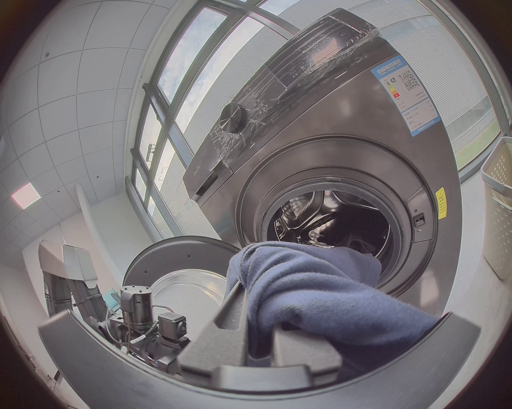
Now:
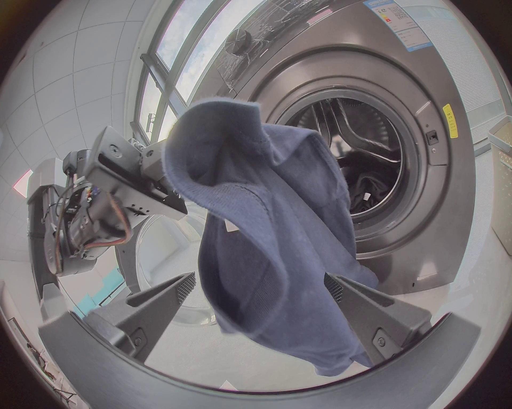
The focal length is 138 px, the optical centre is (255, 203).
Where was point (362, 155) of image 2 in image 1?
[352, 206]
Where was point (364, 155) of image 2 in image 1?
[354, 206]
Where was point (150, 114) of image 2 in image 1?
[150, 145]
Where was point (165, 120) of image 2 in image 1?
[164, 152]
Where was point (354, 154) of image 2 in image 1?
[344, 206]
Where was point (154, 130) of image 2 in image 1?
[154, 160]
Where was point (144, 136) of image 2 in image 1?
[144, 166]
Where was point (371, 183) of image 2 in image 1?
[360, 244]
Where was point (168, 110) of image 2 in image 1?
[167, 143]
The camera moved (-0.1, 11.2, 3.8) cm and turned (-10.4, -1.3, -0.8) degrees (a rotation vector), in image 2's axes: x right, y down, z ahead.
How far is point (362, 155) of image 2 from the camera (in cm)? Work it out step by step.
In image 1: (352, 206)
Lens distortion: too large to triangulate
Depth ~ 40.0 cm
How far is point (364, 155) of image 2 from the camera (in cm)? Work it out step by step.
In image 1: (354, 206)
Lens distortion: too large to triangulate
Depth ~ 39.6 cm
